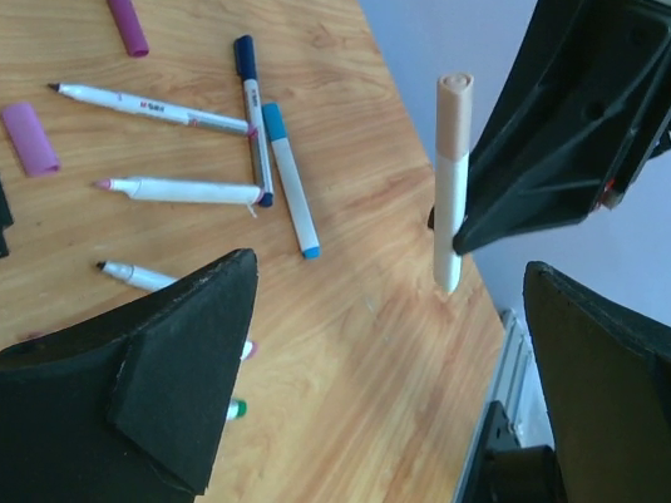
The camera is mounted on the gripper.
d(the white pen located at 124,102, the purple cap located at 33,146) = 0.06 meters
